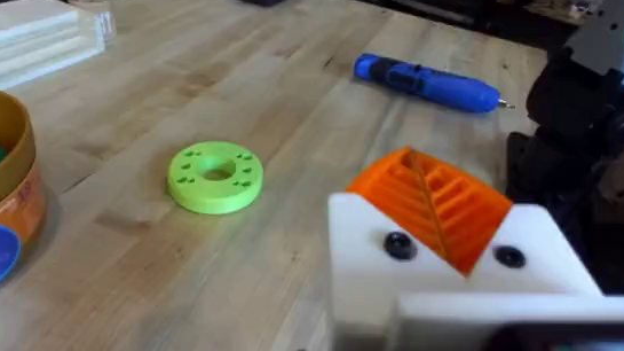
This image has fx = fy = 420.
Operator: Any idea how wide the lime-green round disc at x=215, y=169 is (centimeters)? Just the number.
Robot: 8.7
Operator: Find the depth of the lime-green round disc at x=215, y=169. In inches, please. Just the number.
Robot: 16.5
